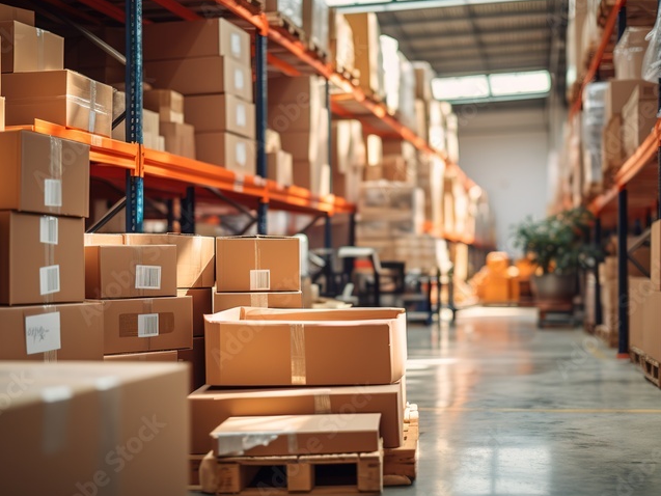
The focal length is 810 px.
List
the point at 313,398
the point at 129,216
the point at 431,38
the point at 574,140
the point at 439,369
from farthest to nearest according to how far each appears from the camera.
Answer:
the point at 431,38, the point at 574,140, the point at 439,369, the point at 129,216, the point at 313,398

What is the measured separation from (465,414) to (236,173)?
3520mm

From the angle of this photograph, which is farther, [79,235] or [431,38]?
[431,38]

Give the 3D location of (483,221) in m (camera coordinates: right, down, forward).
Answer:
(4.65, -0.81, 24.41)

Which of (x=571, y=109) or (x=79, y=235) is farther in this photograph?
(x=571, y=109)

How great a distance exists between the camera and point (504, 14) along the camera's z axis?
66.7ft

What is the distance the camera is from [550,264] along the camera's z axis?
14.0 meters

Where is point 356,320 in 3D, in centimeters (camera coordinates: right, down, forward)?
(15, 43, 476)

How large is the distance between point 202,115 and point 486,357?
4.08 metres

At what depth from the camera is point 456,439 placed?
4.77 meters

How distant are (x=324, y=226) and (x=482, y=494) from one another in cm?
1004

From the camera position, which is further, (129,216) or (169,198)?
(169,198)

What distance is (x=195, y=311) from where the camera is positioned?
17.5 feet

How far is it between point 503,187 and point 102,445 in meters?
27.1

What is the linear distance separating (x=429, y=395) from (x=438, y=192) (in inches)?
391

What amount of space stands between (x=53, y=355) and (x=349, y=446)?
4.70 ft

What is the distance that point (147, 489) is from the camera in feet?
8.02

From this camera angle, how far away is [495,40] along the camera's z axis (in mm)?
22498

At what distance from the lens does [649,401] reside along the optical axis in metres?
5.96

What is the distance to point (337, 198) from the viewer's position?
1146 cm

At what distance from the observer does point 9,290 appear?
351 cm

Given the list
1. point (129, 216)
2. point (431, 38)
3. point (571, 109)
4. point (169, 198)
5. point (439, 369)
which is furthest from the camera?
point (431, 38)

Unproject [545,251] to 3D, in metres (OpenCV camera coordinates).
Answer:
(3.71, 0.06, 13.78)
